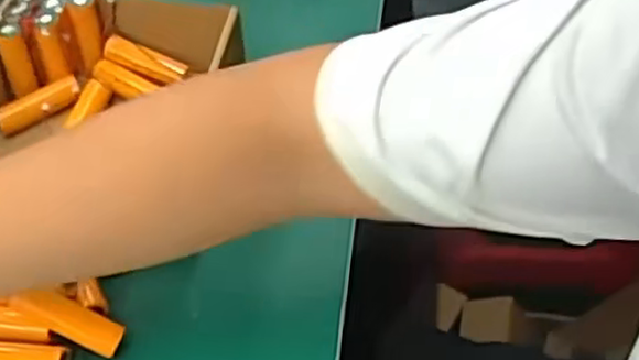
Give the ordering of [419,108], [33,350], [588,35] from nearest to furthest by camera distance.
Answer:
[588,35]
[419,108]
[33,350]

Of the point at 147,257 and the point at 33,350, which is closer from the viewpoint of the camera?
the point at 147,257

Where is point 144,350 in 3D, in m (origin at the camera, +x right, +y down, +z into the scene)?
(-0.115, 0.112, 0.514)

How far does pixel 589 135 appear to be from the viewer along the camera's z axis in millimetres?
308

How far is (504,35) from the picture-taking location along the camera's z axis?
0.33m

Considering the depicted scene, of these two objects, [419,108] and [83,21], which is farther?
[83,21]

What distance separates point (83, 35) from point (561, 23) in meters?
0.45

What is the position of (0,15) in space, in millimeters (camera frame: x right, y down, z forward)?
(-250, -129, 613)

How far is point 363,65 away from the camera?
1.209 feet

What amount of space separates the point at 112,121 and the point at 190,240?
0.08m

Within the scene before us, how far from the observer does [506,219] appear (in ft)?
1.19

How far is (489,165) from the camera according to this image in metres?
0.34

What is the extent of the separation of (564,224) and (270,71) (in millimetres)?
159

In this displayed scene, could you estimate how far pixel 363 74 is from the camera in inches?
14.38

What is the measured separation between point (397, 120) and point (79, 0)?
1.259 feet

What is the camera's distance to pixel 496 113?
32.5 centimetres

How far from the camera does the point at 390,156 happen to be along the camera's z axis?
1.165 feet

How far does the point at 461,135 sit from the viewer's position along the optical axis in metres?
0.34

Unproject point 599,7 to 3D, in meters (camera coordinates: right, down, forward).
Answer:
(0.106, -0.066, 0.303)

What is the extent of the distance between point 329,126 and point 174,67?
328 millimetres

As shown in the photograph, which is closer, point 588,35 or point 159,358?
point 588,35

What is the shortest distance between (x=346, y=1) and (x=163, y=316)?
404 millimetres

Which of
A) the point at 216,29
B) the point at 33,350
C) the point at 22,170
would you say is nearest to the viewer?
the point at 22,170
